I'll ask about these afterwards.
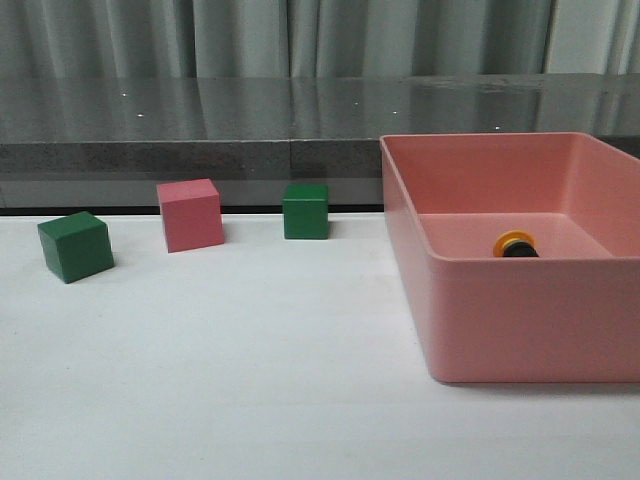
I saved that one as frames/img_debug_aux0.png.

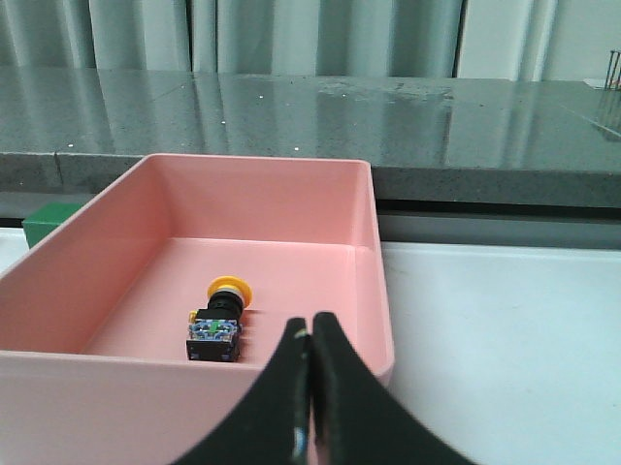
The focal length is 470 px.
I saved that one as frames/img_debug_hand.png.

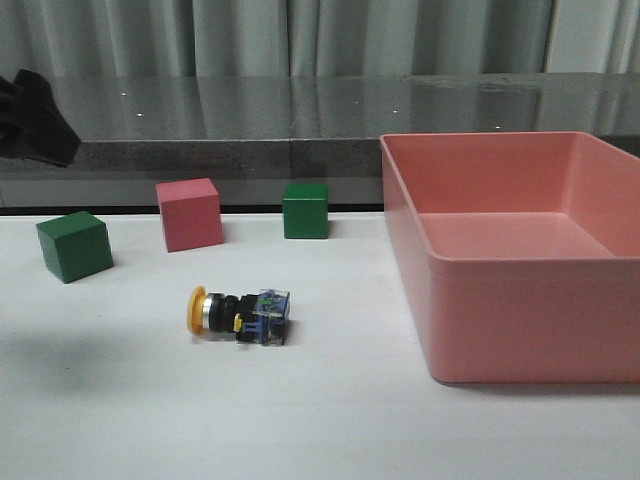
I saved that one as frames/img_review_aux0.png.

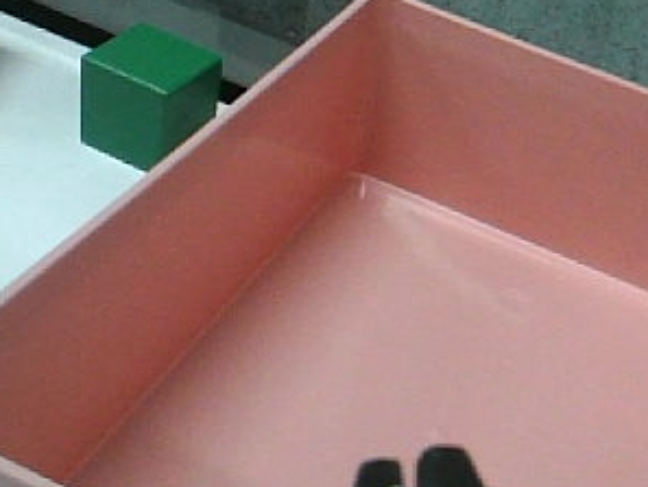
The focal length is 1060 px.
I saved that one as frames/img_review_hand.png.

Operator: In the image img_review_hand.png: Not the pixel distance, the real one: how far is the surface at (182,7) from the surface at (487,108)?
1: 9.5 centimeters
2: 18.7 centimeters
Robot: 2
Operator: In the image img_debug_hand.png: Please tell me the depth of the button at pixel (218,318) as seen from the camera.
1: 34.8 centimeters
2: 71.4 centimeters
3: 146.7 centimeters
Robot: 1
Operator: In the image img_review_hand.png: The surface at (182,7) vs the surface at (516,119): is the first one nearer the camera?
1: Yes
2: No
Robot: 2
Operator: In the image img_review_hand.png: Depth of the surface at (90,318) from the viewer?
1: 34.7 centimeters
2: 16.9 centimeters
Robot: 1
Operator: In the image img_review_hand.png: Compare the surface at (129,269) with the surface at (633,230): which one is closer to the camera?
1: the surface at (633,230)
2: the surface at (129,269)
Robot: 2
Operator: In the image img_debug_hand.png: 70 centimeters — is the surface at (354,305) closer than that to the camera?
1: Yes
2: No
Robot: 1
